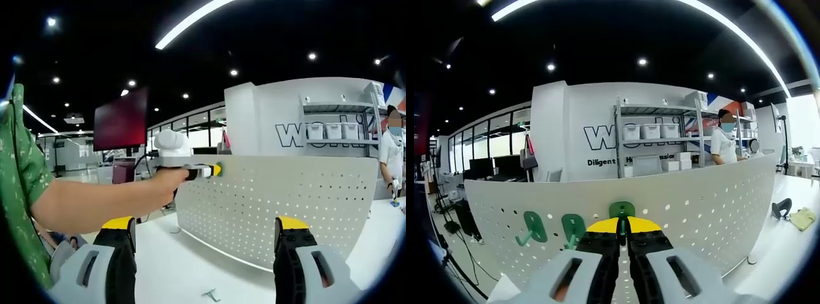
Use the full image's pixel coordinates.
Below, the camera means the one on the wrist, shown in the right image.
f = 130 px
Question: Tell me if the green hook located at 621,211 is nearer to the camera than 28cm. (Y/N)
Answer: Y

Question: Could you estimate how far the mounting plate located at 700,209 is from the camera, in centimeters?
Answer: 13.9

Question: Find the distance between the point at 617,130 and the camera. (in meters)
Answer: 2.506

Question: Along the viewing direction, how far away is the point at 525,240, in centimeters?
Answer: 9.0

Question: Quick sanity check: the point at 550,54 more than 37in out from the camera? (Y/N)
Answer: Y

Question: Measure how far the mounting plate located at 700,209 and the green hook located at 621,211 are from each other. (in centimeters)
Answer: 10.3

